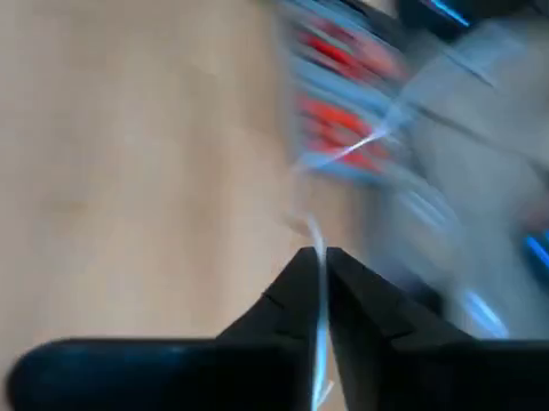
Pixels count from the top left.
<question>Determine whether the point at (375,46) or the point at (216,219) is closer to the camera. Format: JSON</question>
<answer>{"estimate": "point at (216,219)"}</answer>
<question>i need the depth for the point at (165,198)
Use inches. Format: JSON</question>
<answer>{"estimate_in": 11.8}</answer>
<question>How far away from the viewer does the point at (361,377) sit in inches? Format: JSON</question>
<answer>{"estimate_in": 2.8}</answer>
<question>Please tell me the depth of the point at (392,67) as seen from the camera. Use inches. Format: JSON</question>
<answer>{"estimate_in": 21.1}</answer>
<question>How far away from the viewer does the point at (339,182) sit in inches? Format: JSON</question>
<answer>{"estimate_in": 16.5}</answer>
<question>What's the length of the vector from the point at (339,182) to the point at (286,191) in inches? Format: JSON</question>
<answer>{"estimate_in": 3.1}</answer>
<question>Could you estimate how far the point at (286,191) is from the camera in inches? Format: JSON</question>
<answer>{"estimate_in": 14.7}</answer>
